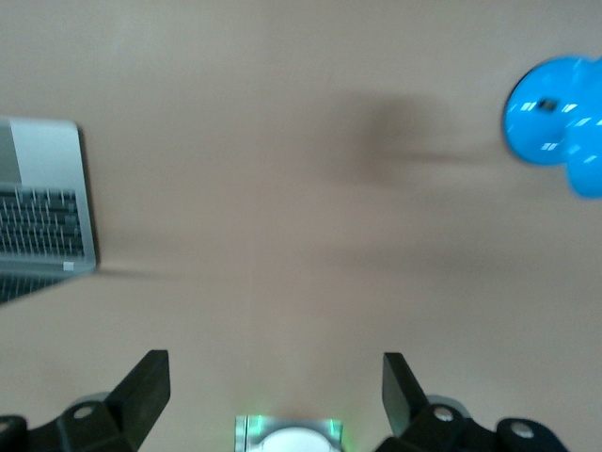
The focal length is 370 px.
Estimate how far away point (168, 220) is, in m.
0.528
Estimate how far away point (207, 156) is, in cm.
49.9
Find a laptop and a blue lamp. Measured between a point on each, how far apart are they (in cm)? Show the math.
Laptop: pixel (47, 235), depth ≈ 52.3 cm
Blue lamp: pixel (552, 115), depth ≈ 45.7 cm
Difference across the image ≈ 70.4 cm
Depth difference = 52.3 − 45.7 = 6.6 cm
Straight-line distance = √(difference across the image² + depth difference²) = √(70.4² + 6.6²) = 70.7 cm
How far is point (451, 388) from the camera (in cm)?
64.6
